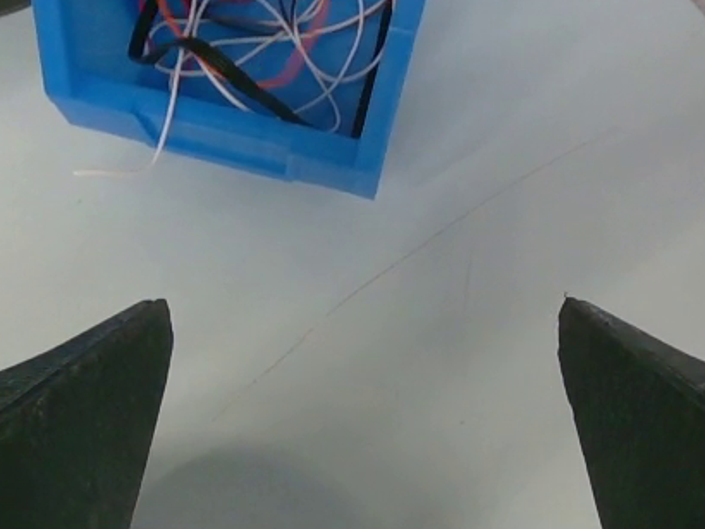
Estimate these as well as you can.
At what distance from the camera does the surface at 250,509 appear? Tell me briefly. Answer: Approximately 30.8cm.
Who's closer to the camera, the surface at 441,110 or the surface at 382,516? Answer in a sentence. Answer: The surface at 382,516 is nearer.
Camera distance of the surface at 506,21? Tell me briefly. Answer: 38.2cm.
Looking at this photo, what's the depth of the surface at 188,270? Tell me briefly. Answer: Somewhere near 33.5cm.
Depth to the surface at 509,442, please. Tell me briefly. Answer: Roughly 32.2cm.
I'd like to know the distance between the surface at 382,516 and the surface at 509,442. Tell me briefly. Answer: Approximately 6.9cm.
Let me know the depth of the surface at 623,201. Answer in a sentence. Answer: It's 35.7cm away.
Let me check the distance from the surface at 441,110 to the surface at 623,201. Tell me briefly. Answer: About 10.9cm apart.
